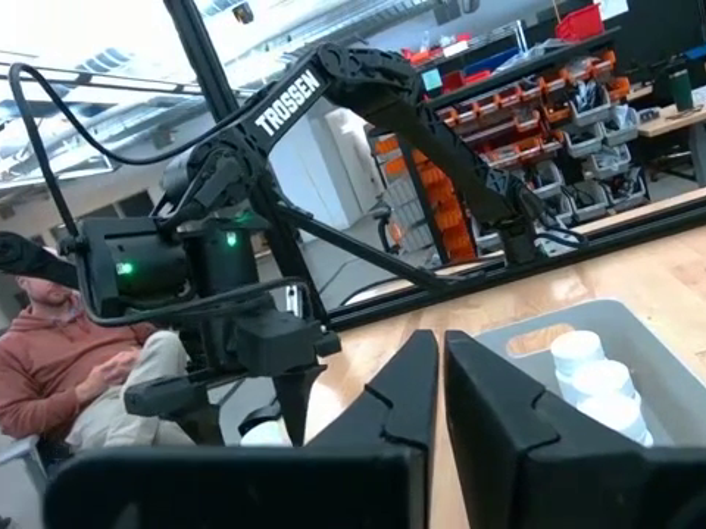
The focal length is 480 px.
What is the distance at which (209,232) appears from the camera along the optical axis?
1.273ft

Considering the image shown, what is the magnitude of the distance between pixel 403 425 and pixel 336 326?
2.516 ft

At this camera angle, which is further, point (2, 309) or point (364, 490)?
point (2, 309)

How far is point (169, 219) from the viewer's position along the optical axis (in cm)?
37.2

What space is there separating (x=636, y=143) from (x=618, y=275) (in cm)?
200.3

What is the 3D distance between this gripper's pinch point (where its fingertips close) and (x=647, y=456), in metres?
0.07

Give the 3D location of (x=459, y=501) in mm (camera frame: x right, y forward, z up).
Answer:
(80, 349, -178)

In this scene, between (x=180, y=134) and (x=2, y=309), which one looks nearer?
(x=2, y=309)

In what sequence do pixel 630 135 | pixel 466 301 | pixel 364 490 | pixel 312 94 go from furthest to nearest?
pixel 630 135 → pixel 466 301 → pixel 312 94 → pixel 364 490

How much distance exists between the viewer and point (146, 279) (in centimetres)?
35.7

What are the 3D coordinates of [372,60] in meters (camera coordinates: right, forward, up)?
(0.023, 0.519, 0.223)

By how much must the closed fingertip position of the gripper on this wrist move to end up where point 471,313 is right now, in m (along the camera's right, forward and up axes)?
(0.151, 0.560, -0.052)

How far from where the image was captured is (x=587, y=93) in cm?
203.8

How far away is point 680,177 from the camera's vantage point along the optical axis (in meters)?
2.63

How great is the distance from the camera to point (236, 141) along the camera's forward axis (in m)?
0.41

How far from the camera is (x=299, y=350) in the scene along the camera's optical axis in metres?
0.37

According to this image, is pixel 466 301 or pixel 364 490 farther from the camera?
pixel 466 301

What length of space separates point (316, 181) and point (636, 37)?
9.166 feet

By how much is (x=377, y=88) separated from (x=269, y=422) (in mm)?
415

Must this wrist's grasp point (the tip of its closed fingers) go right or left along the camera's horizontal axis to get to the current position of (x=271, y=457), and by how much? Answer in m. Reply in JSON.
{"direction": "left", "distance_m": 0.025}

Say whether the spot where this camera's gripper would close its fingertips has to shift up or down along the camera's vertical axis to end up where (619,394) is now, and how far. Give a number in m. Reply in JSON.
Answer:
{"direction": "down", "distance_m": 0.061}

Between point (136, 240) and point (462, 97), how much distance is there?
220.3 centimetres

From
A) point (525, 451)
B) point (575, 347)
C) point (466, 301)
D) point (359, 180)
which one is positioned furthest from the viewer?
point (359, 180)

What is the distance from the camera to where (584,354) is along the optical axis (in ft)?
1.07

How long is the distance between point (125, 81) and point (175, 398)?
465.9 centimetres

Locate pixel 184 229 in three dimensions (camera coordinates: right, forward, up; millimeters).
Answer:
(-131, 382, 27)

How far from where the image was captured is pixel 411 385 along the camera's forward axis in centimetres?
7.5
